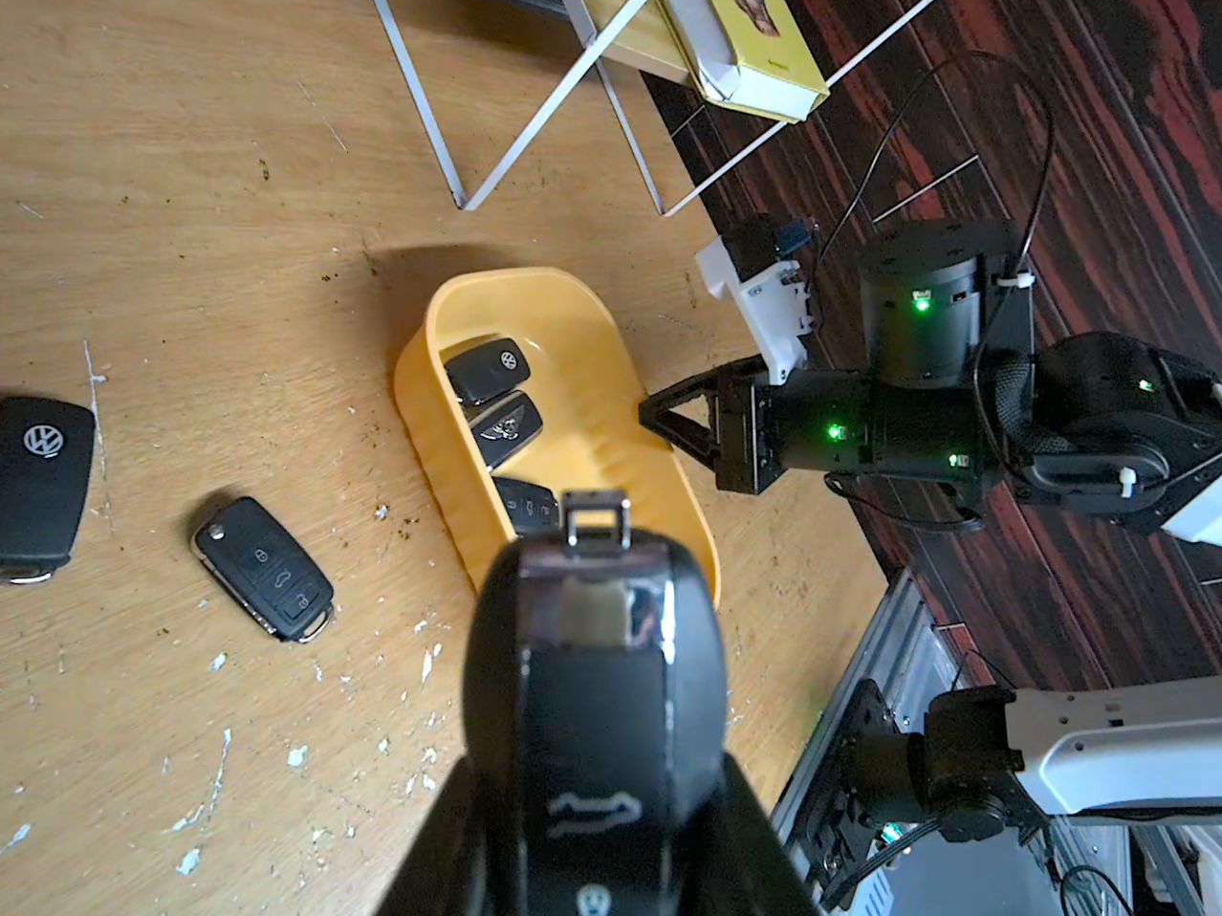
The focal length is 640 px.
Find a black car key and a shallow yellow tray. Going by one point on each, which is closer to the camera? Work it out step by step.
Black car key: pixel (274, 580), depth ≈ 29.4 cm
Shallow yellow tray: pixel (593, 448), depth ≈ 47.9 cm
Comparison: 29.4 < 47.9
Answer: black car key
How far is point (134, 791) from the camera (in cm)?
24.9
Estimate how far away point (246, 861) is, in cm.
26.5
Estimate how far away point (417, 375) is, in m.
0.367
